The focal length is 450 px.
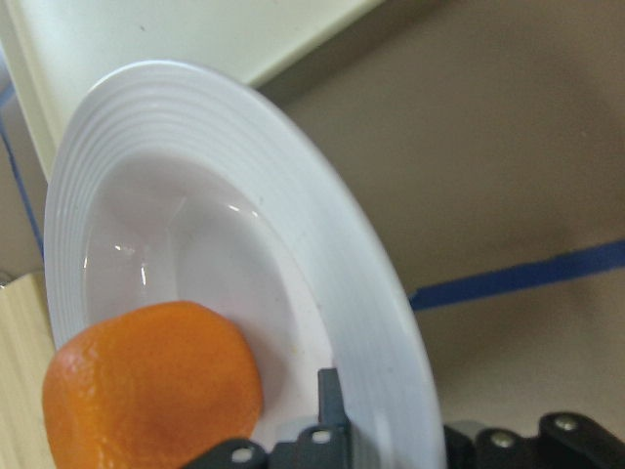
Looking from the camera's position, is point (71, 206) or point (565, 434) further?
point (71, 206)

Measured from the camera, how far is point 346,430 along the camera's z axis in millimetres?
120

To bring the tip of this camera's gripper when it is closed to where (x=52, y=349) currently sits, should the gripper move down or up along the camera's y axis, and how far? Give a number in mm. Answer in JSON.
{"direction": "down", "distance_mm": 40}

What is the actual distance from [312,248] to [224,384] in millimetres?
71

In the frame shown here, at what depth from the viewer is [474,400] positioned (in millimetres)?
196

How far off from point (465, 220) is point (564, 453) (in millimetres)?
104

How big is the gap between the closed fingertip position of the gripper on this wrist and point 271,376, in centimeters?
3.2

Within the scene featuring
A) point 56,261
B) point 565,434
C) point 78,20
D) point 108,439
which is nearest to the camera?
point 565,434

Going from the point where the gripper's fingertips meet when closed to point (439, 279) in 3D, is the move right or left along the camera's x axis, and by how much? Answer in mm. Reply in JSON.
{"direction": "right", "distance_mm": 42}

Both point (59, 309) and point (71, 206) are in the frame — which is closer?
point (71, 206)

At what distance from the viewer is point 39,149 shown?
1.103 feet

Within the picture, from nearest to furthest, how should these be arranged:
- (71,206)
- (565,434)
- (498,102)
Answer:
(565,434) → (498,102) → (71,206)

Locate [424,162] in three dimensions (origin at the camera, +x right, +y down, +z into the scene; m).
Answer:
(0.046, -0.030, 0.195)

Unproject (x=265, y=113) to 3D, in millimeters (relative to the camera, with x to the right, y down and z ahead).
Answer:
(-14, -30, 117)

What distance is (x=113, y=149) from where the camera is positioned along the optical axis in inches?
6.64

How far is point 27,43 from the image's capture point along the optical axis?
13.31 inches

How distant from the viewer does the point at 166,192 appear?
17.3 centimetres

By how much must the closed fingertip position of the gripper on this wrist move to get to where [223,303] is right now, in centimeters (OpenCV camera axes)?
(-5.0, -3.1, 2.4)

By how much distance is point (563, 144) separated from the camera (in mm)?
166

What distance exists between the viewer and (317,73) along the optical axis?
214 mm

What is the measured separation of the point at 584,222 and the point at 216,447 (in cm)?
14.7

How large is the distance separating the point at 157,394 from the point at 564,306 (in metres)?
0.150

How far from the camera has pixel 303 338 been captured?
160 millimetres

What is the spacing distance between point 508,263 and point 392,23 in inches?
4.38

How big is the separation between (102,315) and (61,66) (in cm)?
20.9

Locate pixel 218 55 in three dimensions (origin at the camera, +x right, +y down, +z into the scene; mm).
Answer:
(-54, -95, 242)

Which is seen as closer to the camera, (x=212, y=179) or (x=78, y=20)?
(x=212, y=179)
